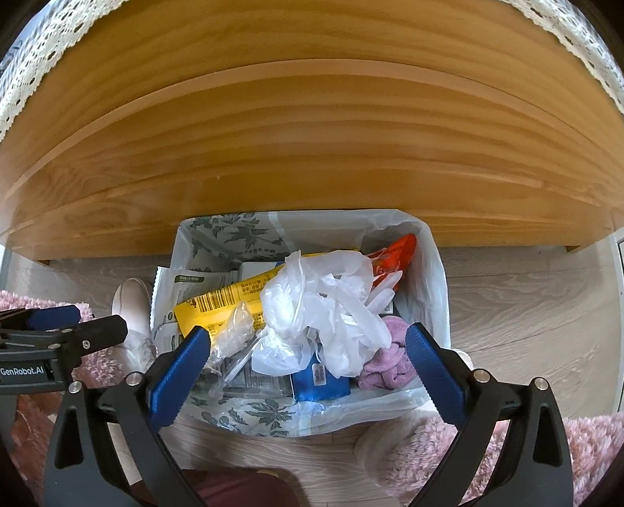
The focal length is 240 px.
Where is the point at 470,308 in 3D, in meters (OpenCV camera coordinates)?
(0.294, 0.099, 0.375)

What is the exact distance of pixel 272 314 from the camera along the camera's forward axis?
0.704 ft

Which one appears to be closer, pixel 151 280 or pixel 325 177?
pixel 325 177

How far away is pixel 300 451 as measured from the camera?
1.012ft

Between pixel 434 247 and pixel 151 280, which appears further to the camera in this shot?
pixel 151 280

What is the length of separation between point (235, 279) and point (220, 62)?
0.887 feet

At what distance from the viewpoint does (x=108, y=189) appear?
0.167m

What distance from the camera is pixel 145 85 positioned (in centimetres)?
8.5

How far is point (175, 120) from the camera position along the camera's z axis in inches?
4.55

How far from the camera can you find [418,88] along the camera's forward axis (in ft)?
0.329

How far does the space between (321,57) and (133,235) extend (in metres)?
0.320

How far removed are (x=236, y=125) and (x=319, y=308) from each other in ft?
0.514

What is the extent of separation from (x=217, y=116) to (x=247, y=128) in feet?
0.068

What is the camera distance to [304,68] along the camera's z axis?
94 millimetres

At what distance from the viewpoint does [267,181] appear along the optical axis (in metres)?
0.185

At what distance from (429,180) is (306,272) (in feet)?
0.444

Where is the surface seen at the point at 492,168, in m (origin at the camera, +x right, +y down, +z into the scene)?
(0.151, -0.071, 0.154)

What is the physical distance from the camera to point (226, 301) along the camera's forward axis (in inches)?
9.08

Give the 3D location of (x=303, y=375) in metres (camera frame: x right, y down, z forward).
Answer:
(-0.008, 0.120, 0.220)

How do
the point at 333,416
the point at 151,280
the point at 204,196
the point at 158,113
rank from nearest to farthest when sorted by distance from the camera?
1. the point at 158,113
2. the point at 333,416
3. the point at 204,196
4. the point at 151,280

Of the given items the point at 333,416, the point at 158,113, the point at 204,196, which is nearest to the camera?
the point at 158,113

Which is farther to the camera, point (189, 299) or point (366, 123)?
point (189, 299)

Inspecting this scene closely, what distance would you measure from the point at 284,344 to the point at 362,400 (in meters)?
0.088
